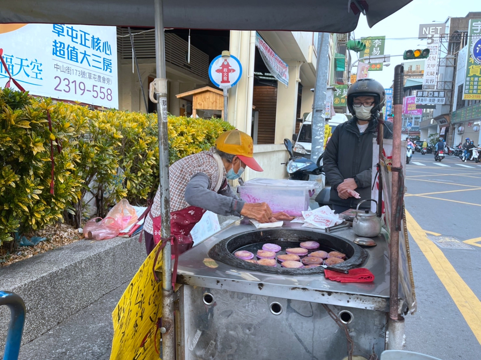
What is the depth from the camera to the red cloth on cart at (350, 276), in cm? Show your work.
Edge pixels: (324, 276), (374, 275)
Physical size across the view ≈ 21.7 cm
Size in pixels = sqrt((374 - 324)^2 + (276 - 275)^2) = 50 px
Focal length ≈ 340 px
Depth = focal length * physical size / size in pixels = 340 * 21.7 / 50 = 147.6 cm
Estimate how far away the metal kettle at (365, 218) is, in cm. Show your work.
Edge pixels: (368, 199), (368, 237)
Physical size across the view ≈ 24.2 cm
Size in pixels = 237 - 199 = 38 px
Depth = focal length * physical size / size in pixels = 340 * 24.2 / 38 = 216.5 cm
